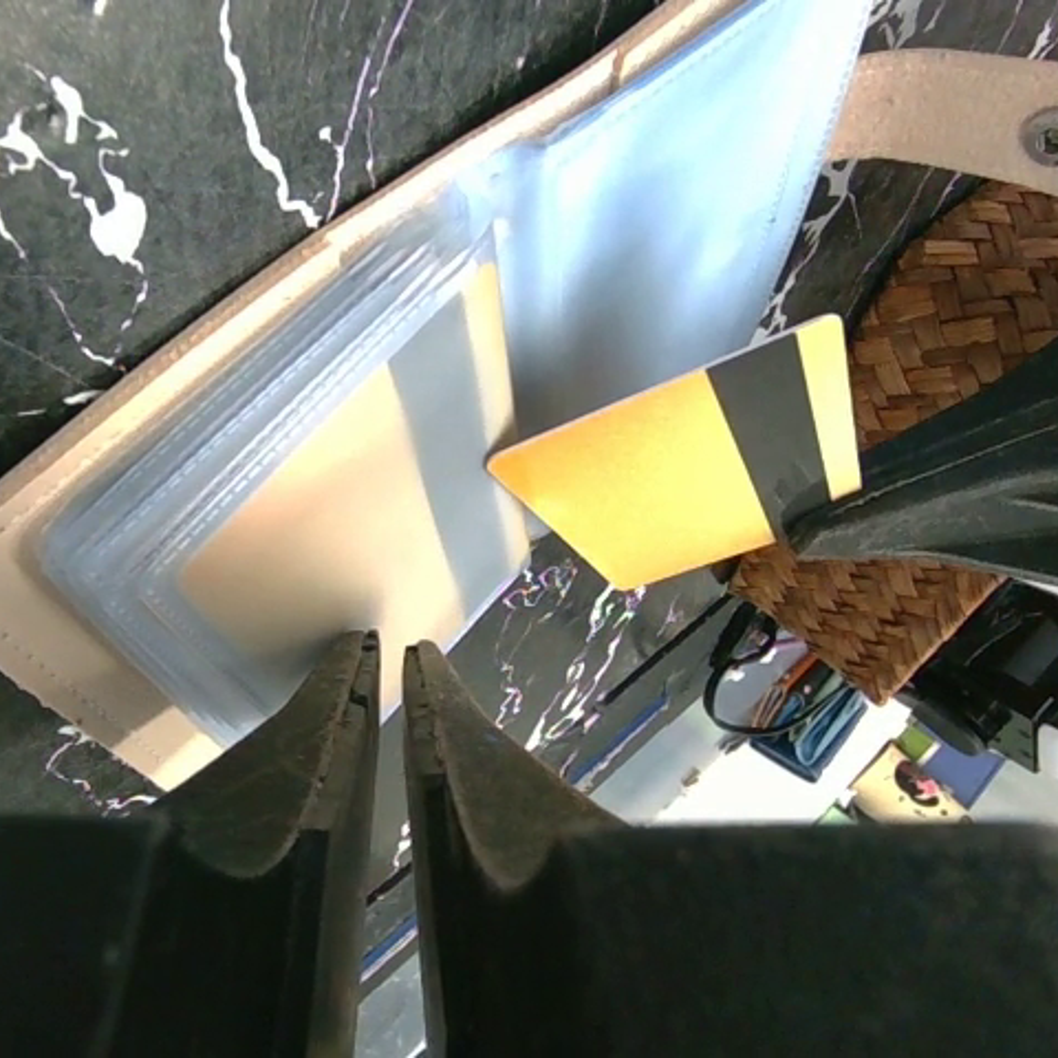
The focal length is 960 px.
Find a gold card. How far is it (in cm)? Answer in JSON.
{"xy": [651, 468], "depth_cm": 16.4}
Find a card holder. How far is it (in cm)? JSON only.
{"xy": [254, 486], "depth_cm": 11.2}
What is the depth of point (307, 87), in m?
0.093
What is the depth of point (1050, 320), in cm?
25.2
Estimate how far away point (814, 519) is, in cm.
19.3
